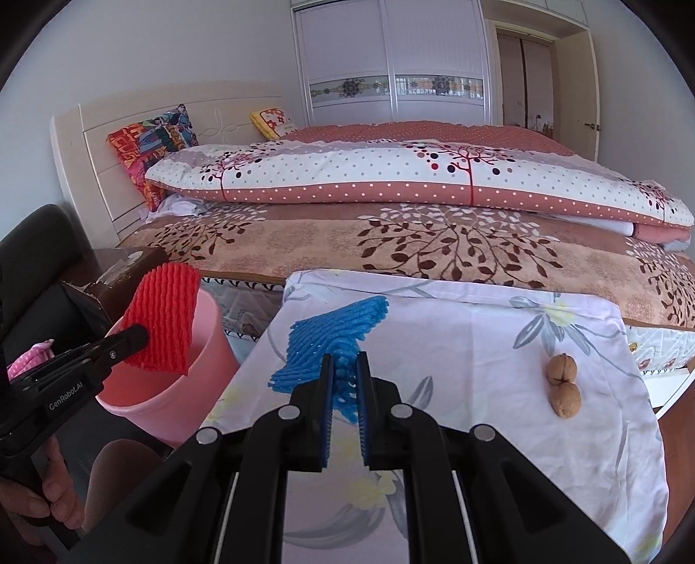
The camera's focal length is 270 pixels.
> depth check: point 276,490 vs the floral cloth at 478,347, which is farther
the floral cloth at 478,347
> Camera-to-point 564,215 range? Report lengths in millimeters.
435 mm
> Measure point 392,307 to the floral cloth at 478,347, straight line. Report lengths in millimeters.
114 mm
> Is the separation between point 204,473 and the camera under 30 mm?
no
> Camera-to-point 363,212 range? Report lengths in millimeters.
534 mm
